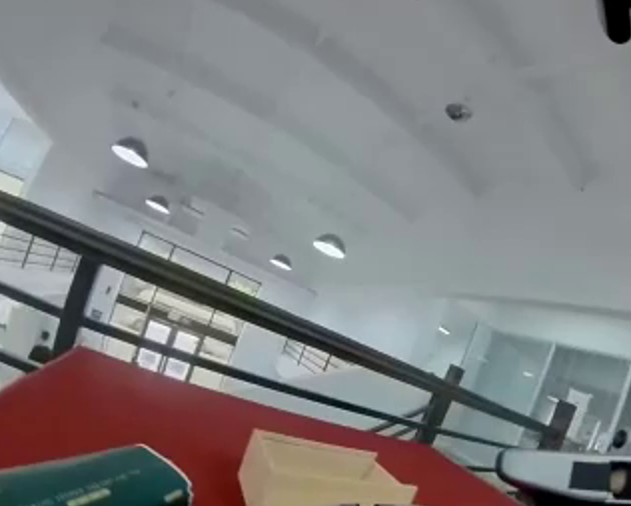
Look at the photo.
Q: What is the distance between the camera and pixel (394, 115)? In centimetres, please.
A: 364.6
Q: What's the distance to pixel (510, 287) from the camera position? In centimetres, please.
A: 303.7
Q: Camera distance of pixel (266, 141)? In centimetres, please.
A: 521.7
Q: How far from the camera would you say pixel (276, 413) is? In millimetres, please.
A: 767
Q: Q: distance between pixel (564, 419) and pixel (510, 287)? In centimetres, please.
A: 164.2
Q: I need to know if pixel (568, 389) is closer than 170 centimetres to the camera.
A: no
